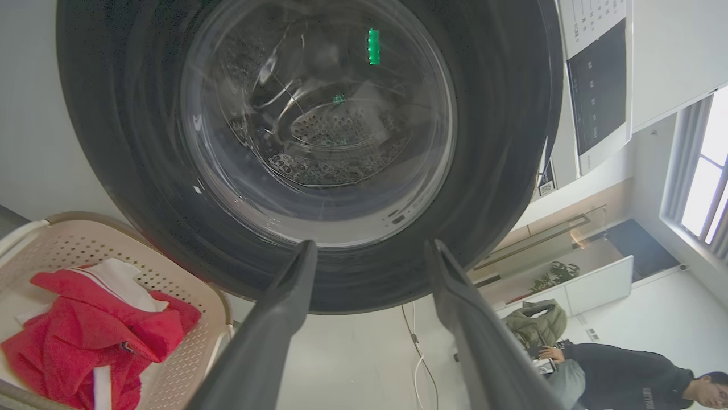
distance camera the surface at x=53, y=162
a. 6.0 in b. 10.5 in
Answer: b. 10.5 in
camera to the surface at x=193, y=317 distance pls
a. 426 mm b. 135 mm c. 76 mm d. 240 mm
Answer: a. 426 mm
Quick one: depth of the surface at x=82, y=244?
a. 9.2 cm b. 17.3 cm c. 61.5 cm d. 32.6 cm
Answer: d. 32.6 cm
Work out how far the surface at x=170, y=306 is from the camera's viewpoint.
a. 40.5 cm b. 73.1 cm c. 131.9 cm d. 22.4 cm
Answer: a. 40.5 cm
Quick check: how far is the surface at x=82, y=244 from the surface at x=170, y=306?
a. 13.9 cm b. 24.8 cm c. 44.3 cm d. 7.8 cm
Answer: a. 13.9 cm
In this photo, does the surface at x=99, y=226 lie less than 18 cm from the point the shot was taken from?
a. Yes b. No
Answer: b. No
